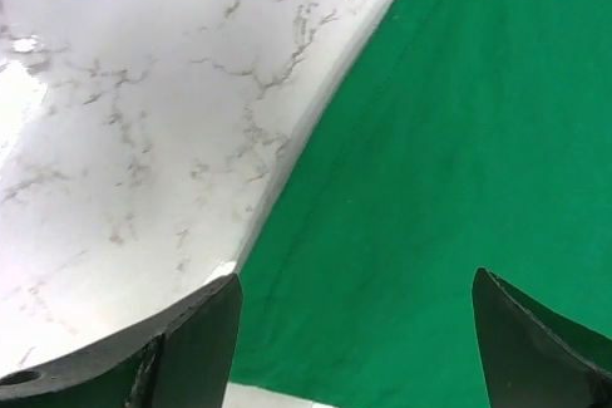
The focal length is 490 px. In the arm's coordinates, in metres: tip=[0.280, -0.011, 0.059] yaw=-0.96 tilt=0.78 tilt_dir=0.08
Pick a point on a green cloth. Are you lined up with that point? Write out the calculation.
Green cloth: at (541, 122)
Spot straight below the gripper: (299, 248)
Gap right in the image ≈ 0.120 m
Gap up in the image ≈ 0.046 m
Image right, in the arm's axes = (cos(yaw), sin(yaw)) = (cos(-0.96), sin(-0.96)) = (0.574, -0.819)
Image up, in the arm's axes = (-sin(yaw), cos(yaw)) = (0.819, 0.574)
Move = gap right × image right + gap up × image up = 0.120 × (0.574, -0.819) + 0.046 × (0.819, 0.574) = (0.107, -0.072) m
New position = tip + move = (0.280, -0.011) + (0.107, -0.072) = (0.387, -0.083) m
Length of the move = √(0.107² + (-0.072)²) = 0.129 m
Lined up (within 0.02 m)? 0.129 ≥ 0.02, so no
